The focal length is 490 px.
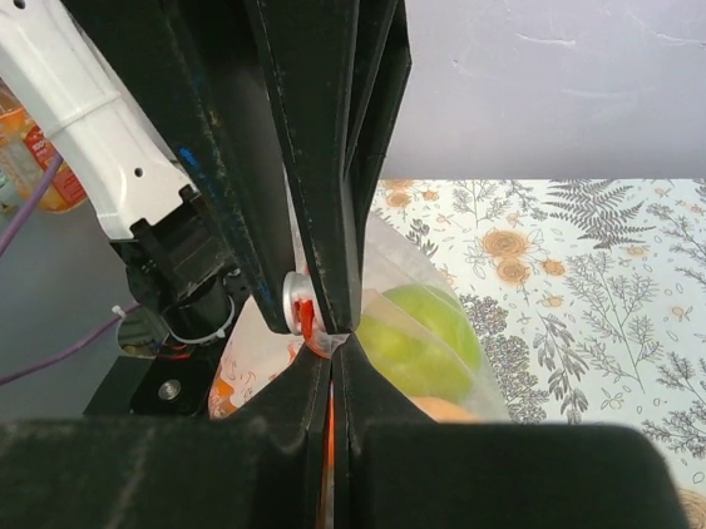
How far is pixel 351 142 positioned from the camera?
0.107 m

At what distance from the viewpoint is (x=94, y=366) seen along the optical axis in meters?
0.467

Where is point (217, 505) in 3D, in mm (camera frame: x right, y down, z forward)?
(-8, 15, 30)

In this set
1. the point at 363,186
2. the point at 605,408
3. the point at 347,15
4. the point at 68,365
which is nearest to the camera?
the point at 347,15

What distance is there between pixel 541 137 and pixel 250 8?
57.7 cm

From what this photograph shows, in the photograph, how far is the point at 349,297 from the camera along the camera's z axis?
0.110 meters

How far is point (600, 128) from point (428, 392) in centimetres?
47.2

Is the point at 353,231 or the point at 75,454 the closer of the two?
the point at 75,454

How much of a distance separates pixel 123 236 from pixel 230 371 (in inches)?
7.72

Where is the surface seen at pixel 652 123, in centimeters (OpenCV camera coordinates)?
(33.3, -15.7, 55.5)

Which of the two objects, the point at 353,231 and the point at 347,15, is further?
the point at 353,231

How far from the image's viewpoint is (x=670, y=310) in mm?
425

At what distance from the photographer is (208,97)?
8.9 centimetres

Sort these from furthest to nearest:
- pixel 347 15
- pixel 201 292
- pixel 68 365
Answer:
pixel 68 365, pixel 201 292, pixel 347 15

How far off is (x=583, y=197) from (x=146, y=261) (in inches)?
18.00

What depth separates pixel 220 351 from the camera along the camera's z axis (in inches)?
17.69

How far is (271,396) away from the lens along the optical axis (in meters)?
0.089

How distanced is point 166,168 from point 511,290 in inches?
12.57

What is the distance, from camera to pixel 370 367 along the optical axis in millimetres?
106

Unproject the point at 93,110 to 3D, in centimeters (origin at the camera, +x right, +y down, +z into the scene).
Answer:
(-17.4, -10.3, 32.5)

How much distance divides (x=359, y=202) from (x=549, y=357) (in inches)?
13.21

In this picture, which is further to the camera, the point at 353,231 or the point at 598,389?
the point at 598,389

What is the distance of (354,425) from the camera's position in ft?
0.242
